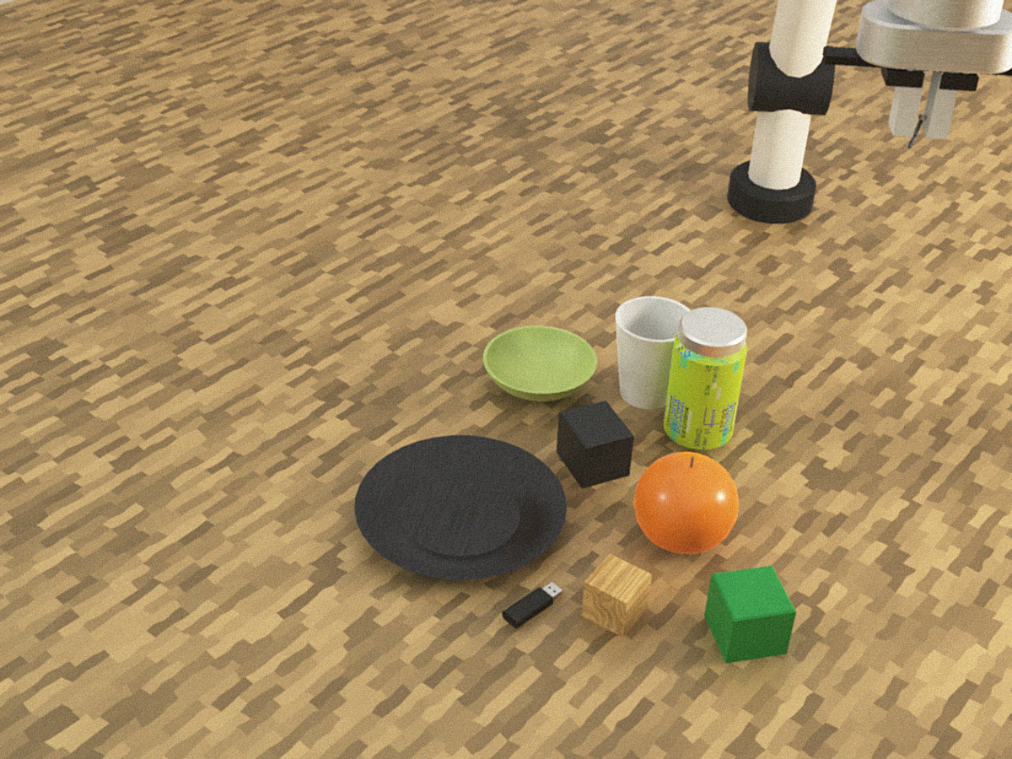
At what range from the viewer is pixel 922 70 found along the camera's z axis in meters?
0.835

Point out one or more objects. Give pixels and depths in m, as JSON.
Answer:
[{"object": "block", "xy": [594, 444], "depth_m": 1.097}]

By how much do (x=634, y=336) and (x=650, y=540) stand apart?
0.639 feet

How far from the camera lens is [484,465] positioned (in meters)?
1.130

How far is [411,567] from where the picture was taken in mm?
1020

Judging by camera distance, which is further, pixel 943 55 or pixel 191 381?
pixel 191 381

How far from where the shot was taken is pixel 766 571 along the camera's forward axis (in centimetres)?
98.3

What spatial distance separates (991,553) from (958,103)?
2.843ft

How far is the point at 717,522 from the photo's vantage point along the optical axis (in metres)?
1.022

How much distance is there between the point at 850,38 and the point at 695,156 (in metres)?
0.461

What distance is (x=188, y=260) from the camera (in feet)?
4.560

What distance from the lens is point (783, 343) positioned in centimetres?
130.0

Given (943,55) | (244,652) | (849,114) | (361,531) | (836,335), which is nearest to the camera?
(943,55)

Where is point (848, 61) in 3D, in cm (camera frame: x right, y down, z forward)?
(21.7, -20.1, 83.7)

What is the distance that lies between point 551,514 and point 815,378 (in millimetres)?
332

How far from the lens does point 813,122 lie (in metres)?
1.689

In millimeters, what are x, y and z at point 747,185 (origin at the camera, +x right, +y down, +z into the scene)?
(270, -218, 1481)
